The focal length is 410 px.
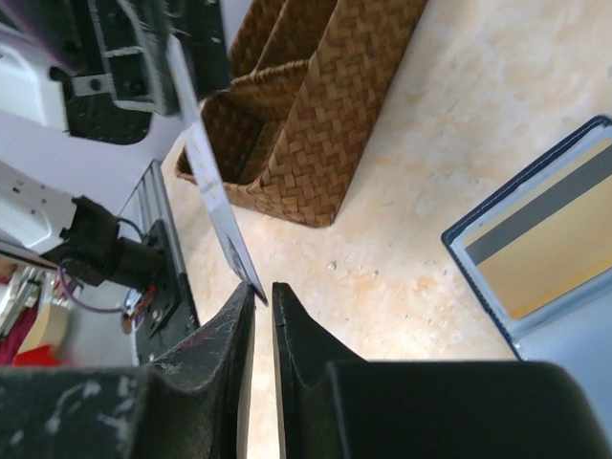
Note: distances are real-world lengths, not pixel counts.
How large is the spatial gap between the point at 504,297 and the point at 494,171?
0.082 m

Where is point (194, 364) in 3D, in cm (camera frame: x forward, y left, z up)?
(7.5, 2.1, -2.5)

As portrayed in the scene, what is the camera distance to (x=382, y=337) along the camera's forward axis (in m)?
0.272

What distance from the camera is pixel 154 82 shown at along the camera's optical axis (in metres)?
0.146

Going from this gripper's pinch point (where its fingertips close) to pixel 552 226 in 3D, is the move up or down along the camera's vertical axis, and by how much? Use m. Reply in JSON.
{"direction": "up", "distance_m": 0.023}

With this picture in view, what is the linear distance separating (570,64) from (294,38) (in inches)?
9.31

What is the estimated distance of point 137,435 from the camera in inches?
1.30

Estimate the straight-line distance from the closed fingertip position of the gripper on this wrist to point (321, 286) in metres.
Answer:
0.186

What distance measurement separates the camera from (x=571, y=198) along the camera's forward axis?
0.695 feet

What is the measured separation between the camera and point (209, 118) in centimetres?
45.6

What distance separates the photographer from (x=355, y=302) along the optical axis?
0.300 m

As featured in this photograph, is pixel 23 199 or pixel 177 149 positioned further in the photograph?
pixel 177 149

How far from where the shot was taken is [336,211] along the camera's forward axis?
0.345 metres

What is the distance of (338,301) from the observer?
31.2 centimetres

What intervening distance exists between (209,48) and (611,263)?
21.1 centimetres

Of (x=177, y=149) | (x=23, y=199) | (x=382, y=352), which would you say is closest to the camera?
(x=382, y=352)

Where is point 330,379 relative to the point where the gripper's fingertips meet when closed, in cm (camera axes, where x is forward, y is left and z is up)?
(-10.9, -1.7, 0.8)

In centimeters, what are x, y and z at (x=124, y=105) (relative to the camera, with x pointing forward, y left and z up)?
(19.1, 8.7, 5.9)

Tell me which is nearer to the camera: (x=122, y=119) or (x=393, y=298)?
(x=393, y=298)

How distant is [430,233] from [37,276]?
134.6 cm

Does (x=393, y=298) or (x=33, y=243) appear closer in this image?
(x=393, y=298)

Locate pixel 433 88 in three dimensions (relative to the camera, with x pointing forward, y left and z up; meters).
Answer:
(0.323, -0.097, 0.108)

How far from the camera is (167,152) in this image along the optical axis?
0.791 m

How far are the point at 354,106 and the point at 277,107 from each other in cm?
11.7

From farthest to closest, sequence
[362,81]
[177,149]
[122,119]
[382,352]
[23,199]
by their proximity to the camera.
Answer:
[177,149]
[23,199]
[362,81]
[122,119]
[382,352]

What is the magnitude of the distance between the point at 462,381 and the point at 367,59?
0.337 meters

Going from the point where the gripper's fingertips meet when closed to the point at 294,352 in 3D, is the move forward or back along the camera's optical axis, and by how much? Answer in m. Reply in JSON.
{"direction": "back", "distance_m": 0.065}
